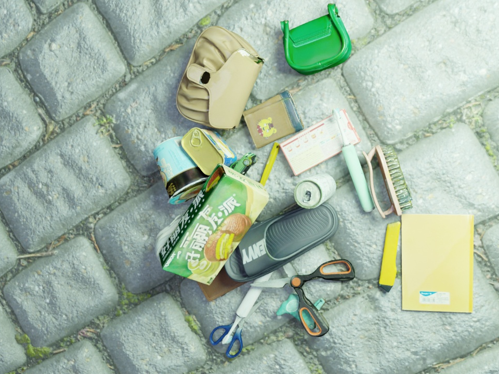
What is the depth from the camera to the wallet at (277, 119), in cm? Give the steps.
Edges: (248, 129), (296, 109)
True size across the view: about 11.1 cm
Size in pixels = sqrt((296 - 248)^2 + (129 - 109)^2) = 52 px
Focal length: about 480 px
Distance = focal length * true size / size in pixels = 480 * 11.1 / 52 = 102.5 cm
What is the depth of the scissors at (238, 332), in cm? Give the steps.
Edges: (210, 334), (263, 302)
True size across the view: about 14.3 cm
Size in pixels = sqrt((263 - 210)^2 + (334 - 302)^2) = 62 px
Distance = focal length * true size / size in pixels = 480 * 14.3 / 62 = 110.7 cm
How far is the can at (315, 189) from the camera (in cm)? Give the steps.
Edges: (295, 201), (335, 181)
True size across the view: about 8.9 cm
Size in pixels = sqrt((335 - 295)^2 + (201 - 181)^2) = 45 px
Distance = focal length * true size / size in pixels = 480 * 8.9 / 45 = 94.9 cm
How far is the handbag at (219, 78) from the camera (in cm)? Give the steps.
Edges: (235, 33), (198, 123)
True size across the view: about 20.3 cm
Size in pixels = sqrt((235 - 198)^2 + (123 - 33)^2) = 97 px
Distance = focal length * true size / size in pixels = 480 * 20.3 / 97 = 100.5 cm
